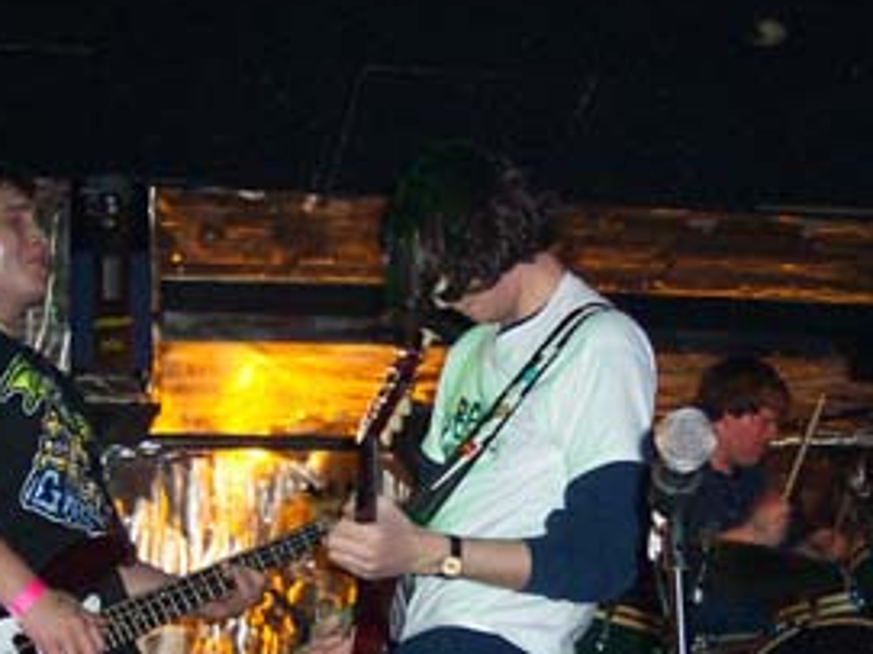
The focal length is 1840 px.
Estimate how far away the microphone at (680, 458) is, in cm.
162.0
